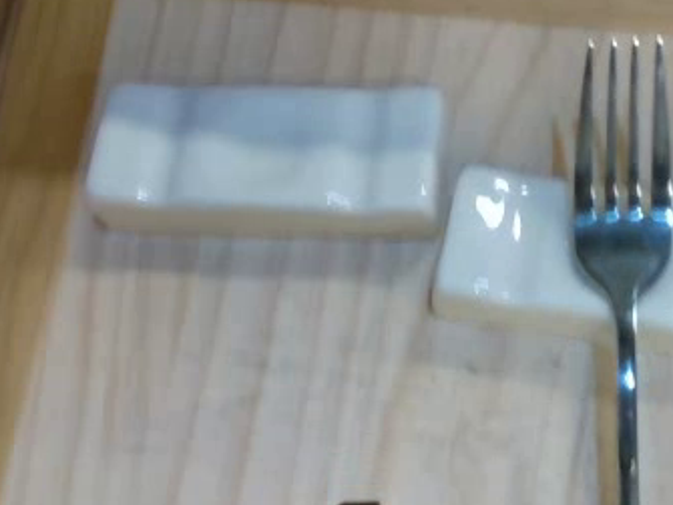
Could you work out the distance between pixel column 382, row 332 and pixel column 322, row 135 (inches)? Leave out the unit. 2.4
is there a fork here yes
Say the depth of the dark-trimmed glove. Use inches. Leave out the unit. not in this picture
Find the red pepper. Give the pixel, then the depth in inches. no red pepper in view
